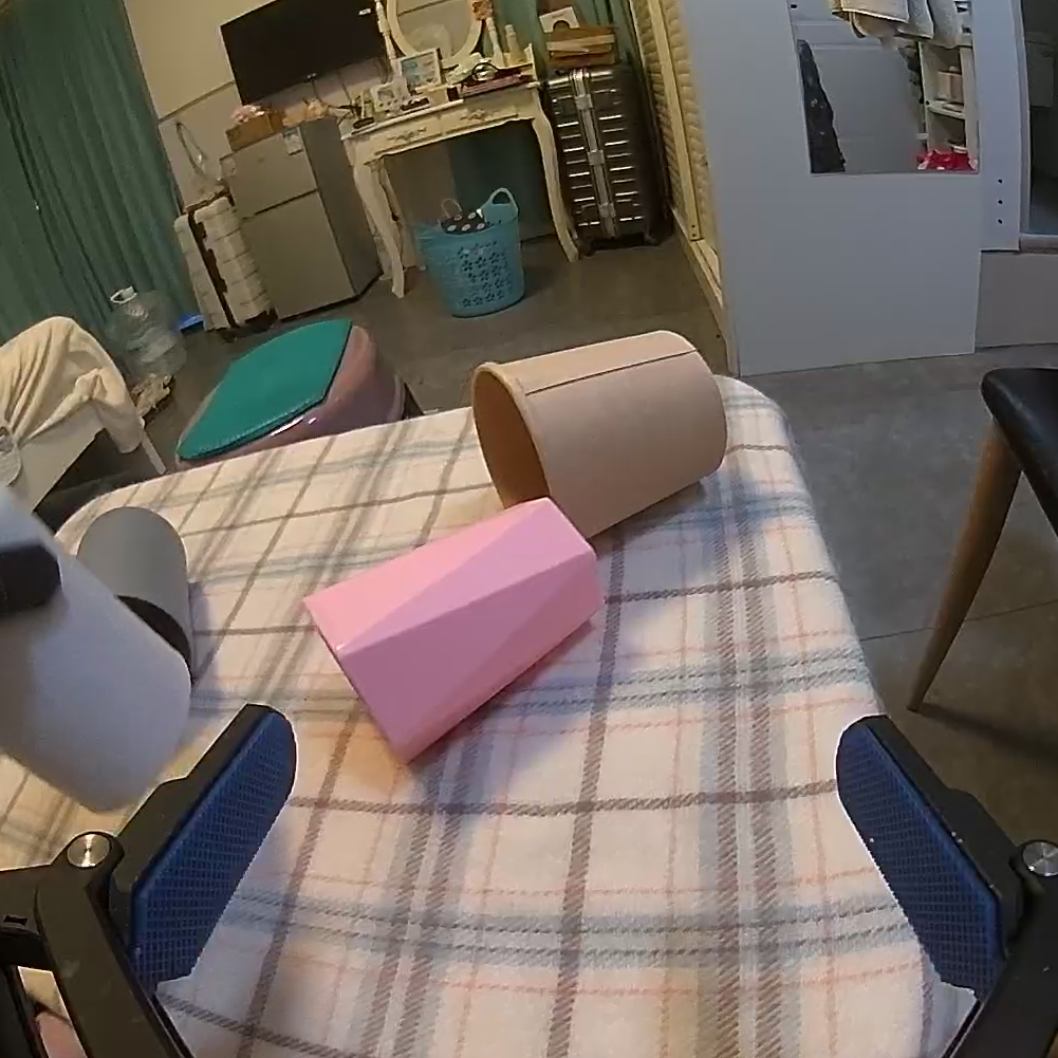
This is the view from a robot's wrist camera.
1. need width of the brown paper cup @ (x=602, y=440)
Around 7.4 centimetres.
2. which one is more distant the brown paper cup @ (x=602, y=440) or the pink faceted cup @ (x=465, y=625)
The brown paper cup.
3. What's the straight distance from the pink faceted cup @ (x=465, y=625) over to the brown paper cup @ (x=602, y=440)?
Around 8.9 centimetres.
